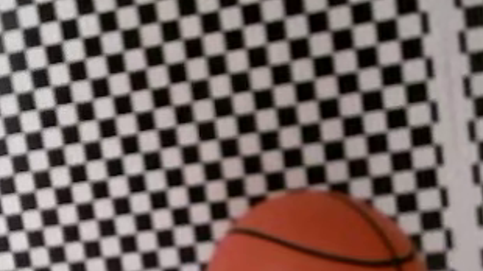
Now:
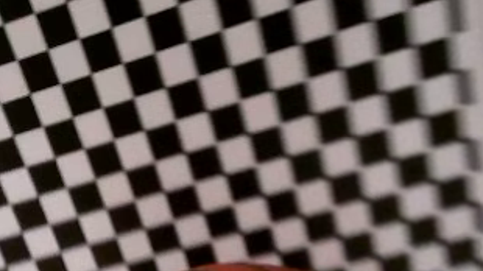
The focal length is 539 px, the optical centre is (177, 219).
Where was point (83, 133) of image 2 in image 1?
[200, 150]
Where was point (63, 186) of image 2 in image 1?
[180, 182]
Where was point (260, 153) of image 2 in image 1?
[310, 178]
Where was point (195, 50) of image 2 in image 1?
[278, 109]
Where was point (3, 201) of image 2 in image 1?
[140, 187]
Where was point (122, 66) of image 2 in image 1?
[232, 113]
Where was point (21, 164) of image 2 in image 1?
[156, 164]
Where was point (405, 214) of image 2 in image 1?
[400, 231]
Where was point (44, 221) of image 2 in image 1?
[163, 204]
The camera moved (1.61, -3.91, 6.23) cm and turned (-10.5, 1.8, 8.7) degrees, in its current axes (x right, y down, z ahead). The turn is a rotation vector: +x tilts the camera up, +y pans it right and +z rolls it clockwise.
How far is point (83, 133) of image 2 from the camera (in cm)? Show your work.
In image 1: (200, 150)
Lens distortion: small
Corrected for the turn = (200, 150) rotated by (10.5, -1.8, -8.7) degrees = (165, 45)
Shift in y = 45 - 133 = -88 px
Pixels from centre = 45 - 219 = -174 px
Depth = (focal length * move down - pixels from centre * move ahead) / shift = (539 * (-3.91) - (-174) * 6.23) / (-88) = (-2107.49 - (-1084.02)) / (-88) = -1023.47 / (-88) = 11.6 cm
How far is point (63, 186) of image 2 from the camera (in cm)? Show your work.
In image 1: (180, 182)
Lens distortion: small
Corrected for the turn = (180, 182) rotated by (10.5, -1.8, -8.7) degrees = (149, 82)
Shift in y = 82 - 186 = -104 px
Pixels from centre = 82 - 219 = -137 px
Depth = (focal length * move down - pixels from centre * move ahead) / shift = (539 * (-3.91) - (-137) * 6.23) / (-104) = (-2107.49 - (-853.51)) / (-104) = -1253.98 / (-104) = 12.1 cm
